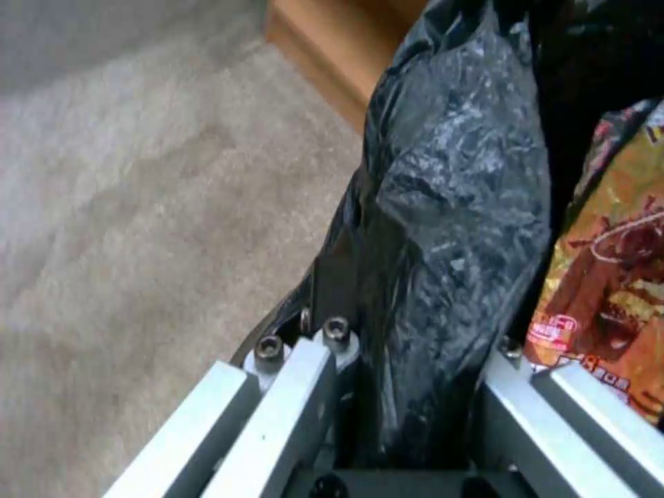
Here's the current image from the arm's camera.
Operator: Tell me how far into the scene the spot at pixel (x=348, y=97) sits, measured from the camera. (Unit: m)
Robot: The depth is 0.625 meters.
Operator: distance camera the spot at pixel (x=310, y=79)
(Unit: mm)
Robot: Somewhere near 655 millimeters.
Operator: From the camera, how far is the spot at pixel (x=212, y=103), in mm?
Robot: I'd estimate 550 millimeters.
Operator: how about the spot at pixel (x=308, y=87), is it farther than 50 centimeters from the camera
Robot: Yes
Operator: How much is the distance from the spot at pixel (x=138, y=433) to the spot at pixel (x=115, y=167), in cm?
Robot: They're about 26.0 centimeters apart.
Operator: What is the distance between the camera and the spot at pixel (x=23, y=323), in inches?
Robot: It's 13.3 inches away.
